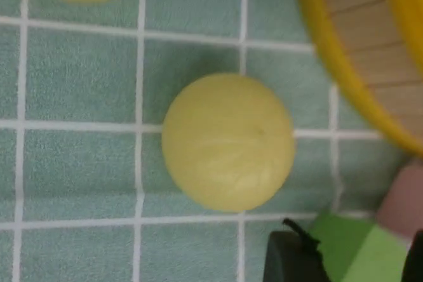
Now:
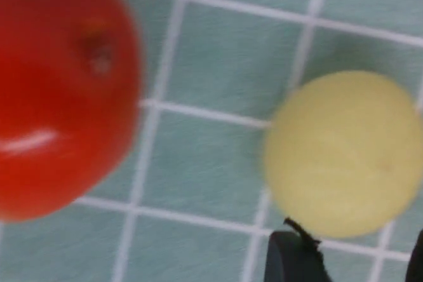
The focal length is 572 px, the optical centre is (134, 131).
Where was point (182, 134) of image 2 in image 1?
out of view
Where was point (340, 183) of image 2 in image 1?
out of view
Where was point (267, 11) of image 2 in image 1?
out of view
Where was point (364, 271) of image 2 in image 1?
[126, 50]
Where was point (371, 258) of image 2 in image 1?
[130, 38]
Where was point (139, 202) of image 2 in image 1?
out of view
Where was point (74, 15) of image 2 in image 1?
out of view
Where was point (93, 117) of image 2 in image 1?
out of view
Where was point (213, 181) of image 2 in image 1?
out of view
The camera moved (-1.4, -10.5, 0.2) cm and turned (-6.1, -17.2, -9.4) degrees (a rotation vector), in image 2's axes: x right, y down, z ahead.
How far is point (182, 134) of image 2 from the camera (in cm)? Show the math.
Match in image 1: out of view, so can't triangulate
Estimated depth ≈ 21.1 cm
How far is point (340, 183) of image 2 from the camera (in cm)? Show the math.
Match in image 1: out of view, so can't triangulate
Estimated depth ≈ 18.0 cm
